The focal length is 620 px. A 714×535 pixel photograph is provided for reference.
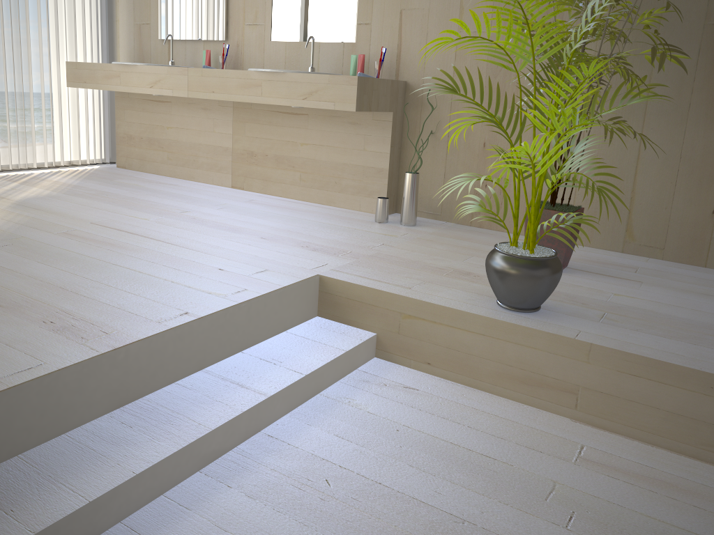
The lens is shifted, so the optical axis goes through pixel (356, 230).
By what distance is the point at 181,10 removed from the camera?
4351mm

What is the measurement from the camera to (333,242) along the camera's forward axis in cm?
291

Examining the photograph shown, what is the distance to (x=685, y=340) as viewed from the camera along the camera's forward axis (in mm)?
1946

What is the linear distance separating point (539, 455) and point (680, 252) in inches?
65.5

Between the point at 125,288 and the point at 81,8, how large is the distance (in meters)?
3.17

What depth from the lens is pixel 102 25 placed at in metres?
4.60

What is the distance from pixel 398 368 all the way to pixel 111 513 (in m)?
1.12

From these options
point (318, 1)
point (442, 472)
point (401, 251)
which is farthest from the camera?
point (318, 1)

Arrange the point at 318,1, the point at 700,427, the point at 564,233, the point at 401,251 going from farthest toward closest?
1. the point at 318,1
2. the point at 401,251
3. the point at 564,233
4. the point at 700,427

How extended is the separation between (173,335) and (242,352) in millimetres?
324

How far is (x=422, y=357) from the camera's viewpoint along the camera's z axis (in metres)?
2.20

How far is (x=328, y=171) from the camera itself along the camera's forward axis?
12.4 ft

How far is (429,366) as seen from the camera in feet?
7.18

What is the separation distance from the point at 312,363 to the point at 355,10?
2.39m

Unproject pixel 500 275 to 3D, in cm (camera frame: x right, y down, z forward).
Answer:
(48, 15, 205)

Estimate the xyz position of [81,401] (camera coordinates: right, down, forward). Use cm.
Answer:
(-69, 43, 155)

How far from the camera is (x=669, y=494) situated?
160cm

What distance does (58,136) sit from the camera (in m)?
4.46

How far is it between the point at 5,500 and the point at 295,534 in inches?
23.9

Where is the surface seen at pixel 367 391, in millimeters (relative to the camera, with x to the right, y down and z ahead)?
(36, 532, 2041)

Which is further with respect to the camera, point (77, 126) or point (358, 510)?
point (77, 126)

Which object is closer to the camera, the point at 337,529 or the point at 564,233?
the point at 337,529
